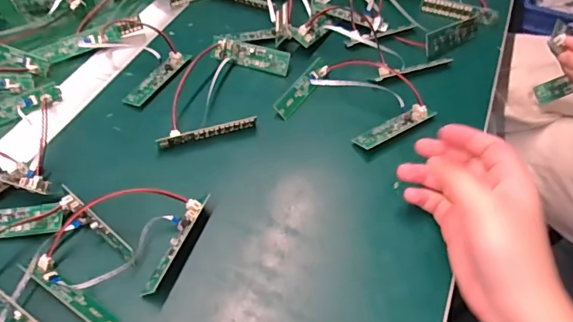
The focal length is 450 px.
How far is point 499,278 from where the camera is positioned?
26.2 centimetres

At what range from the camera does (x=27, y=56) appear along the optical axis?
0.47 meters

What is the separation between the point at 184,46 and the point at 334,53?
0.16 meters

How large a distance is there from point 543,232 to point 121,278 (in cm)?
27.8

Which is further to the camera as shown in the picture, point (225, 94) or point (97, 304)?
point (225, 94)

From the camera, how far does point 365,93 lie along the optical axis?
441 millimetres

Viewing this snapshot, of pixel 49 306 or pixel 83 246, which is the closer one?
pixel 49 306

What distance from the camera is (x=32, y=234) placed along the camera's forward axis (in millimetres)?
340

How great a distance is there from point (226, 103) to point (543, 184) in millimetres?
485

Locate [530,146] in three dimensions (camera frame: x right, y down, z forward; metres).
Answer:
(0.356, -0.021, 0.661)

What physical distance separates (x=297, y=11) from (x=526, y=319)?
1.331 ft

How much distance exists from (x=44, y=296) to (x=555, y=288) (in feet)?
1.05

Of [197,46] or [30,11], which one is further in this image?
[30,11]

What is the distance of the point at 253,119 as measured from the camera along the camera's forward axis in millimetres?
410

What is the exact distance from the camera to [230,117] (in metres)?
0.42

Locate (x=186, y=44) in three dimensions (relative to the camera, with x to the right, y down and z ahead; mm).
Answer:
(-108, -126, 492)

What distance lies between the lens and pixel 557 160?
2.089 ft

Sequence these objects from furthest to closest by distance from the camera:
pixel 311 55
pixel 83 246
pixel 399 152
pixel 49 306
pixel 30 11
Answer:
pixel 30 11
pixel 311 55
pixel 399 152
pixel 83 246
pixel 49 306

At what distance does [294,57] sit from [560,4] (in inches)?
36.69

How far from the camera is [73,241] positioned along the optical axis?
1.112ft

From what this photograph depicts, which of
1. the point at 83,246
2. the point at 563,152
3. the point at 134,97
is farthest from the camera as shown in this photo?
the point at 563,152

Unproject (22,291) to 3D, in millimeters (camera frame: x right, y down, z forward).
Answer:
(-176, 87, 304)

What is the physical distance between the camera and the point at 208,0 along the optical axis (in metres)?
0.56
